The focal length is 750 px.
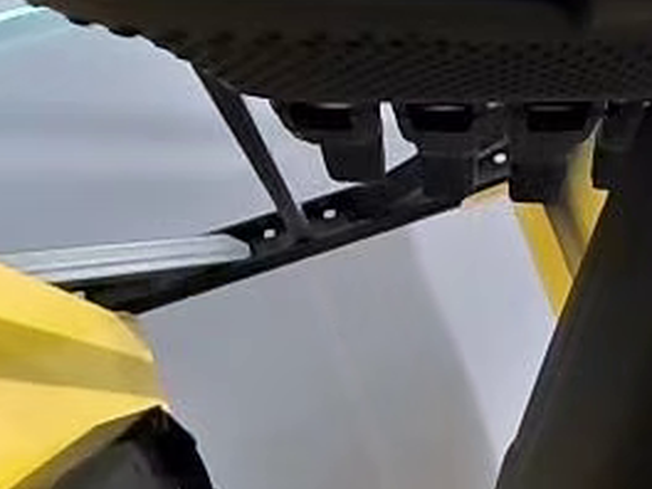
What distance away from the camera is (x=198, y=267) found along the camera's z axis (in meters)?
0.61

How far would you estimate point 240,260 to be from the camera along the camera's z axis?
604mm

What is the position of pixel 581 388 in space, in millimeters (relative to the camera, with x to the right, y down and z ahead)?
(23, 13, 64)

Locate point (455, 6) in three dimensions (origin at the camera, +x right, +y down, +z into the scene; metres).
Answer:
(0.009, -0.017, 0.054)

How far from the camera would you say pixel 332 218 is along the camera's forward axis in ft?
1.94

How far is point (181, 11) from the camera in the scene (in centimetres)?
6.2

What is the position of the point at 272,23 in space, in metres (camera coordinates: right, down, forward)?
(-0.004, -0.018, 0.062)

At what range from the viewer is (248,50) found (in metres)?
0.07

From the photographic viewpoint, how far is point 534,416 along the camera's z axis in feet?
0.25

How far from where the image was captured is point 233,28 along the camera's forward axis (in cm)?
6.5

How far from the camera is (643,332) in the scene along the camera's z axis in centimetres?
5.6

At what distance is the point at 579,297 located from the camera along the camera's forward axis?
0.219 ft
